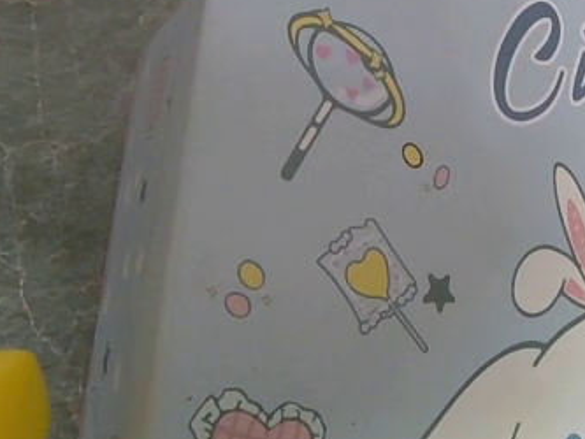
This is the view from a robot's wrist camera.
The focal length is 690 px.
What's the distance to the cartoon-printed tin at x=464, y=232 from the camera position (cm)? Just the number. 10.9
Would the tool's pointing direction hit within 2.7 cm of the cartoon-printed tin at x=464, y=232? Yes
